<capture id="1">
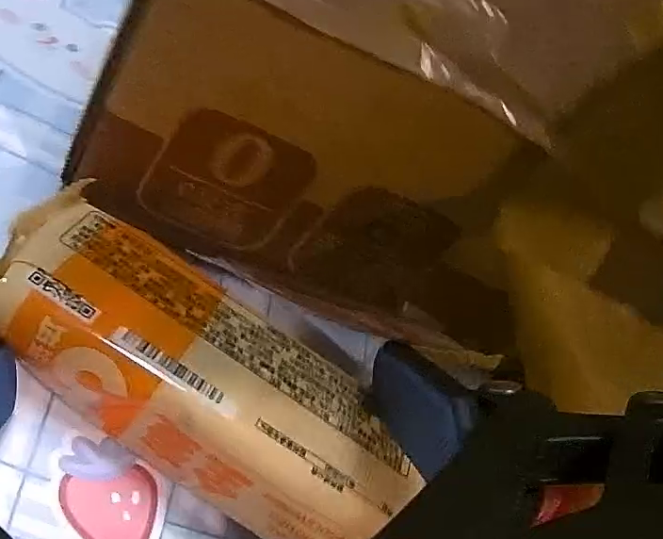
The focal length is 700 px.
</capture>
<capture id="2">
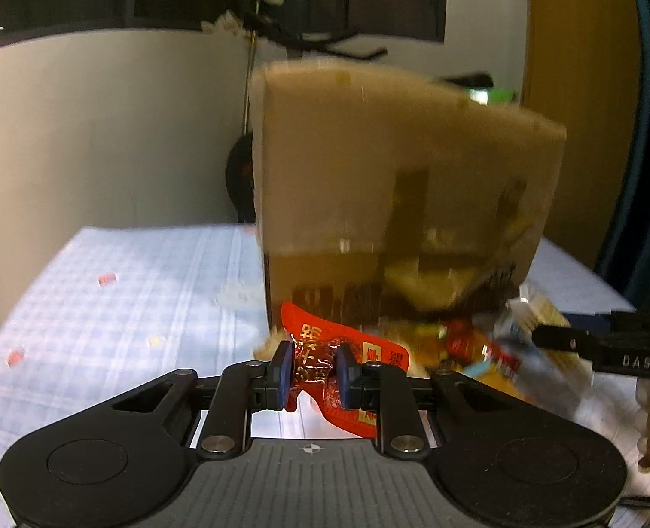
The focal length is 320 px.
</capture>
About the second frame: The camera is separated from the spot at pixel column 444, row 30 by 992 millimeters.
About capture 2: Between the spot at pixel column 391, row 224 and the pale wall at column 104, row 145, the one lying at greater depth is the pale wall at column 104, row 145.
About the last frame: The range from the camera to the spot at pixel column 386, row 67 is 1158 millimeters.
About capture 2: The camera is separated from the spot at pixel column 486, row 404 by 75 millimeters.
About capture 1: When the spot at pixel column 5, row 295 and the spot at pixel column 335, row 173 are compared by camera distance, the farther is the spot at pixel column 335, row 173.
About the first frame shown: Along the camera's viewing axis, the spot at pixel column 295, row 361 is 153 millimeters out.
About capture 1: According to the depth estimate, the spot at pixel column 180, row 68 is 145 millimeters from the camera.
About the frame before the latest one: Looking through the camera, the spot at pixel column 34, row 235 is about 142 millimeters away.
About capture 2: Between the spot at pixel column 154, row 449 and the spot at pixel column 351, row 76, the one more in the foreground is the spot at pixel column 154, row 449.
